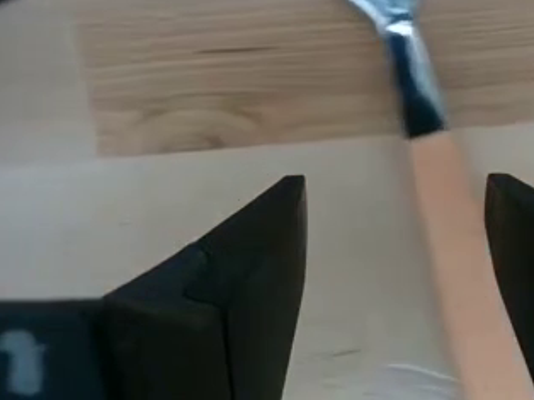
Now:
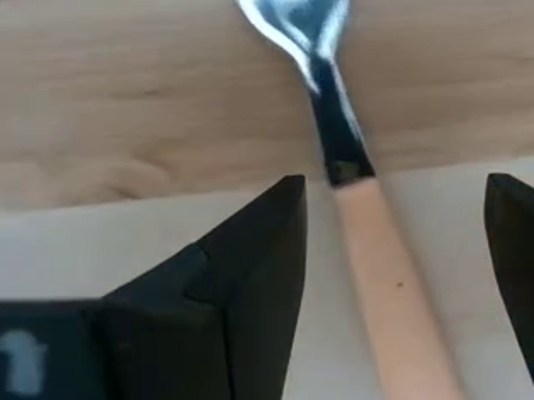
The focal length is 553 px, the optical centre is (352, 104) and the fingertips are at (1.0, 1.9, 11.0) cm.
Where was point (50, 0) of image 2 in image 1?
out of view
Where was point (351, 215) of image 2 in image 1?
[425, 168]
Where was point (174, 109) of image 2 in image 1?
[260, 65]
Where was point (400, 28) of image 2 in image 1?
out of view
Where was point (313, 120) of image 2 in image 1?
[390, 77]
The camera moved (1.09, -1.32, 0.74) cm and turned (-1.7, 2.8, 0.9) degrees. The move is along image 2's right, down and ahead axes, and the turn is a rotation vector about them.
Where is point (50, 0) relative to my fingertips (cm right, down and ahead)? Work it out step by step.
Same point in image 1: out of view, so can't triangulate
Depth by eye ~ 10.9 cm
Right of the camera = (x - centre x) * depth / focal length = (50 - 352) * 10.9 / 553 = -6.0 cm
Down from the camera = (y - centre y) * depth / focal length = (0 - 104) * 10.9 / 553 = -2.0 cm
Offset = (right, down, depth) - fingertips = (-6.0, -2.0, 10.9) - (1.0, 1.9, 11.0) = (-7.0, -3.9, -0.1) cm
Between the fingers? no
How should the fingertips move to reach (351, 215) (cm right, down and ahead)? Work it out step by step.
Same point in image 1: (425, 168)
Lens distortion: small
Corrected for the turn = (425, 168) rotated by (1.7, -2.8, -0.9) degrees = (398, 150)
Disparity in y = 150 - 215 = -65 px
Pixels from centre = 150 - 104 = 46 px
Depth = (focal length * move down - pixels from centre * move ahead) / disparity = (553 * (-1.32) - 46 * 0.74) / (-65) = (-729.96 - 34.04) / (-65) = -764 / (-65) = 11.8 cm
Right of the camera = (x - centre x) * depth / focal length = (351 - 352) * 11.8 / 553 = 0.0 cm
Down from the camera = (y - centre y) * depth / focal length = (215 - 104) * 11.8 / 553 = 2.4 cm
Offset = (right, down, depth) - fingertips = (0.0, 2.4, 11.8) - (1.0, 1.9, 11.0) = (-1.0, 0.5, 0.8) cm
Between the fingers? maybe
